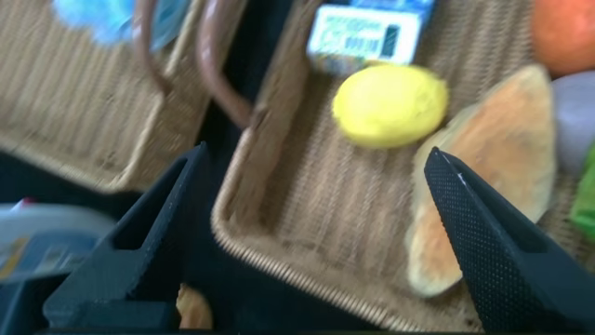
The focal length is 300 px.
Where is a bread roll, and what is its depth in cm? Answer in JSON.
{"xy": [498, 135], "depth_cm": 17.9}
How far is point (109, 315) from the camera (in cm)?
6.2
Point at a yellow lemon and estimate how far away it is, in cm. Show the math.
Position in the image: (391, 98)
Edges: (333, 106), (445, 106)
Span in the image = 445 - 333 = 112 px
True span: about 7.6 cm
Depth = focal length * true span / span in the image = 300 * 7.6 / 112 = 20.4 cm
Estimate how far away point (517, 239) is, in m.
0.083
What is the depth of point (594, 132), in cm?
17.1
